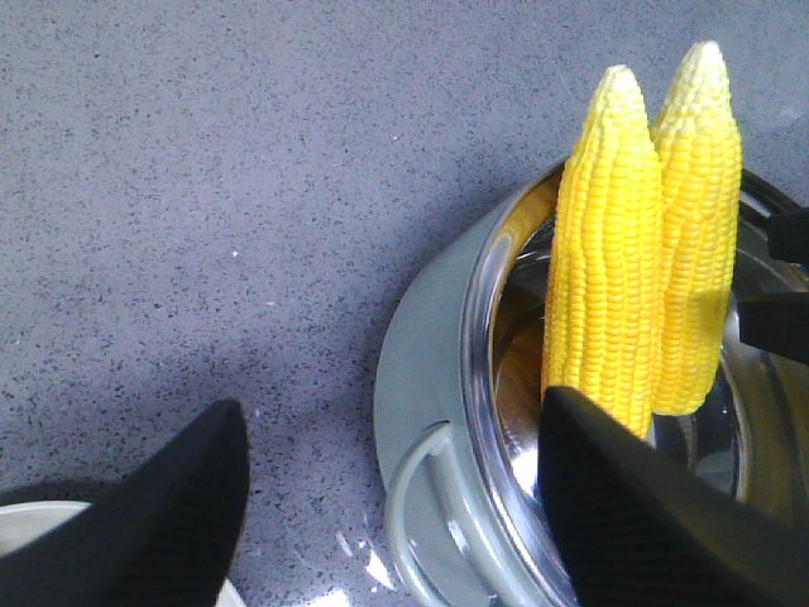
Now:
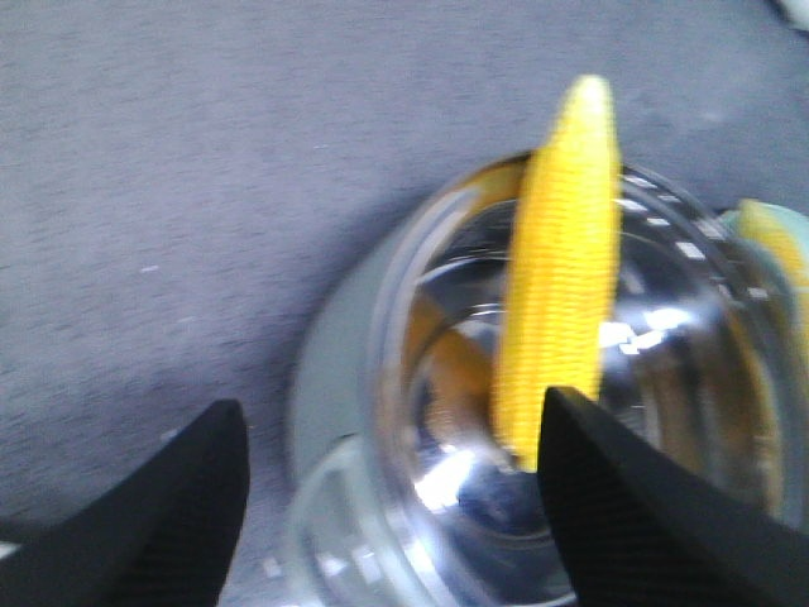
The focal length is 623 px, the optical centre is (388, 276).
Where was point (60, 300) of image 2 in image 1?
[153, 281]
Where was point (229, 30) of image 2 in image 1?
[308, 23]
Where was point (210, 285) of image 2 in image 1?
[292, 270]
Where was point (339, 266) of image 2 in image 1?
[414, 255]
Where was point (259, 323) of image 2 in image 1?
[338, 308]
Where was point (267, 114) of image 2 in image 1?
[344, 105]
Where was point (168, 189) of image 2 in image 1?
[252, 177]
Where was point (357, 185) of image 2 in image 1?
[431, 175]
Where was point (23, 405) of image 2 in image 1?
[120, 380]
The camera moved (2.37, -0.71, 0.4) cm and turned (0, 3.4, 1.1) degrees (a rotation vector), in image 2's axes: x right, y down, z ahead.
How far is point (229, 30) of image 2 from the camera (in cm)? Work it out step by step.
Match in image 1: (308, 23)
Lens distortion: small
Without the rotation = (308, 23) rotated by (0, -3.4, -1.1) degrees = (265, 23)
Disparity in x = 265 - 229 = 36 px
Pixels from centre = 265 - 388 = -123 px
Depth = (focal length * move right - pixels from centre * move ahead) / disparity = (623 * 2.37 - (-123) * 0.4) / 36 = (1476.51 - (-49.2)) / 36 = 1525.71 / 36 = 42.4 cm
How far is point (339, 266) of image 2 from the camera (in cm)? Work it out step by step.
Match in image 1: (414, 255)
Lens distortion: small
Without the rotation = (414, 255) rotated by (0, -3.4, -1.1) degrees = (377, 255)
Disparity in x = 377 - 339 = 38 px
Pixels from centre = 377 - 388 = -11 px
Depth = (focal length * move right - pixels from centre * move ahead) / disparity = (623 * 2.37 - (-11) * 0.4) / 38 = (1476.51 - (-4.4)) / 38 = 1480.91 / 38 = 39.0 cm
